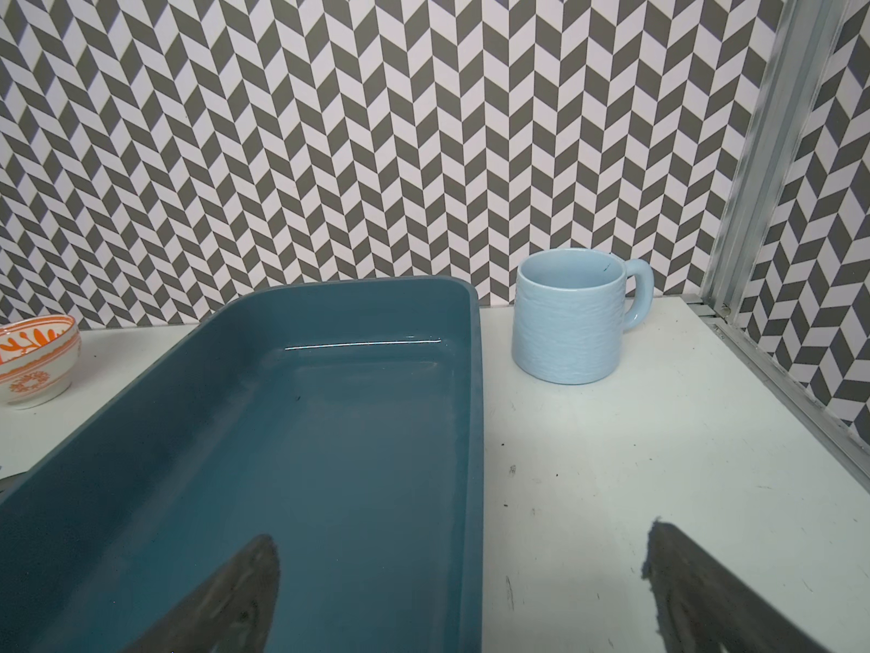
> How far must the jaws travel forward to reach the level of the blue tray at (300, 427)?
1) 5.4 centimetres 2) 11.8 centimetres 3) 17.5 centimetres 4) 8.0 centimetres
3) 17.5 centimetres
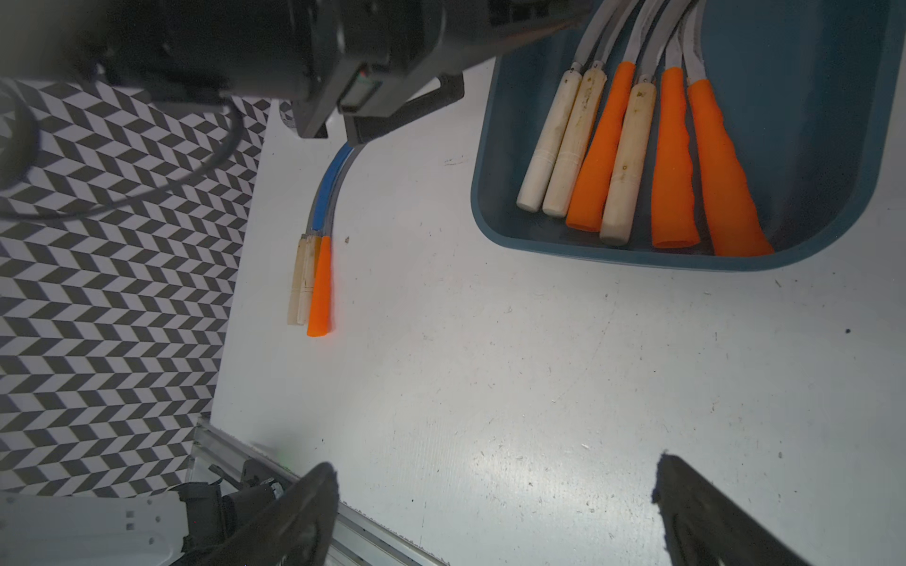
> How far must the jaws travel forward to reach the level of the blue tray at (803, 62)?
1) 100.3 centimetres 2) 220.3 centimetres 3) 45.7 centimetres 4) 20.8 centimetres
4) 20.8 centimetres
